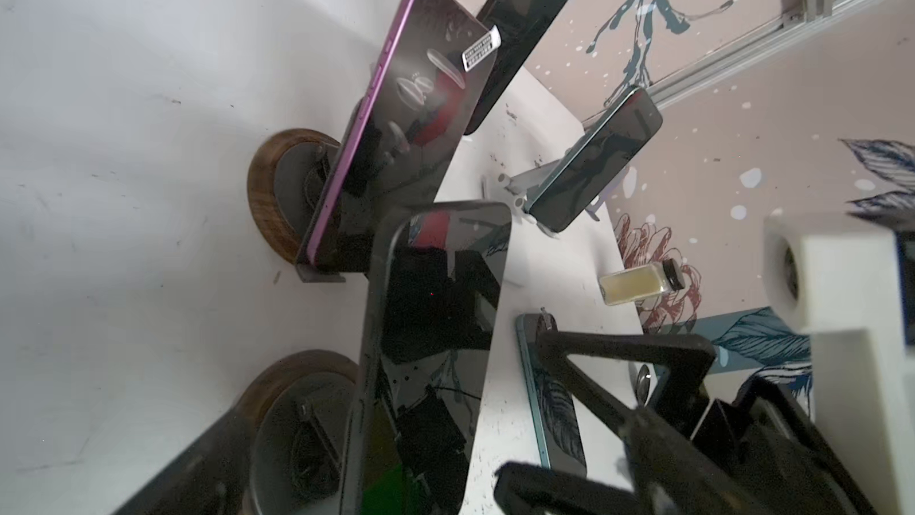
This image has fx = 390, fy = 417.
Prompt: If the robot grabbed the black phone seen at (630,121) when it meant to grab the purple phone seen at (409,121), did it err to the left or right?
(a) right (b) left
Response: (a) right

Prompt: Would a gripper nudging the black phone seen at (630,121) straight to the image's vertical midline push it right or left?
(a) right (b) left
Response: (b) left

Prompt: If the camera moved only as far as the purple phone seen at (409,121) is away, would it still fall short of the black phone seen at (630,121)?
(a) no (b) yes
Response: (b) yes

